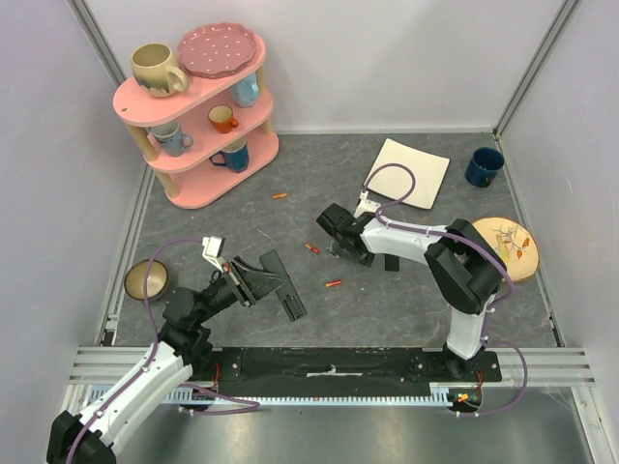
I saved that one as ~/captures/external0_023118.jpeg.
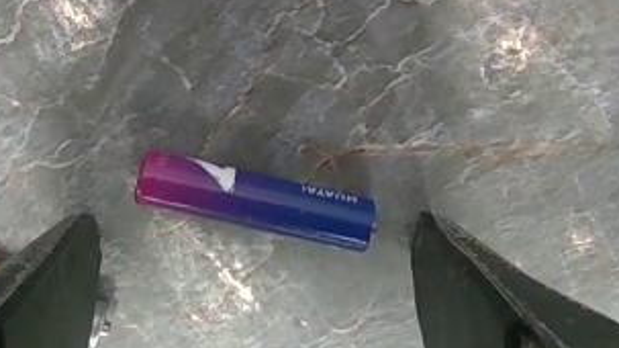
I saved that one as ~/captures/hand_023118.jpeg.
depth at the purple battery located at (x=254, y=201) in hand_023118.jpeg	14.4cm
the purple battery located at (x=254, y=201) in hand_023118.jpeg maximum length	4.4cm
